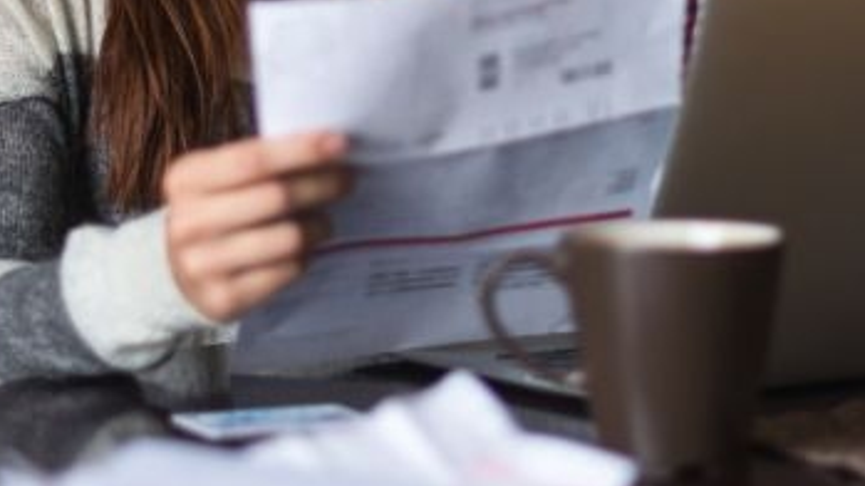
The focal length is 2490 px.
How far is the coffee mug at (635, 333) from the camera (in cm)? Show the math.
Endpoints: (477, 302), (777, 302)
Real size ≈ 11.3 cm
Size in pixels = 777 - 477 = 300 px
Depth = focal length × real size / size in pixels = 2490 × 11.3 / 300 = 93.8 cm
